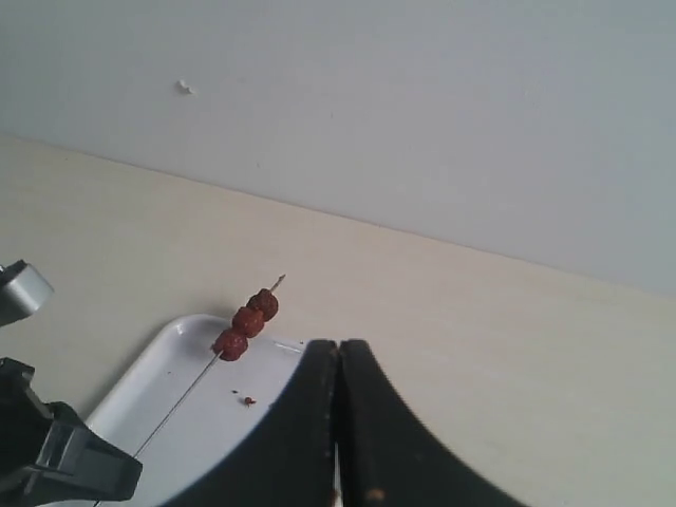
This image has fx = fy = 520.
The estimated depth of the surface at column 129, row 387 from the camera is 41.5 cm.
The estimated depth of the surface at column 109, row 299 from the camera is 50.3 cm.
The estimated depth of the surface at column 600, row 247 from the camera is 53.8 cm.
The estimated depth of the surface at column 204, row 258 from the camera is 56.0 cm.
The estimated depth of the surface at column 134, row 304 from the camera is 49.8 cm.
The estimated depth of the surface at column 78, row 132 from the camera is 69.7 cm.
